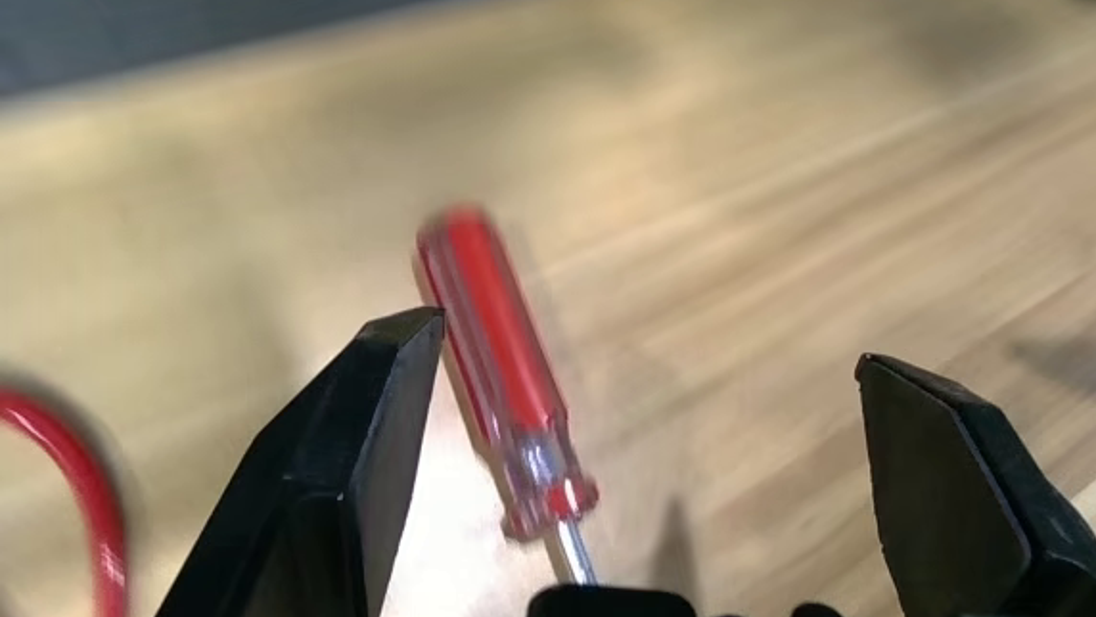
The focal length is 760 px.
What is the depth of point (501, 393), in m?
0.184
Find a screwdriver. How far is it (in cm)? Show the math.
Position in the image: (504, 372)
Opposite edges: (472, 412), (557, 385)
Span in the image = √((557 − 472)² + (412 − 385)²) = 89 px
Physical span ≈ 2.2 cm
Depth = focal length × physical span / span in the image = 760 × 2.2 / 89 = 18.8 cm
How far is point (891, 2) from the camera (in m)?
0.289
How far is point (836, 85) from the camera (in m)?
0.266
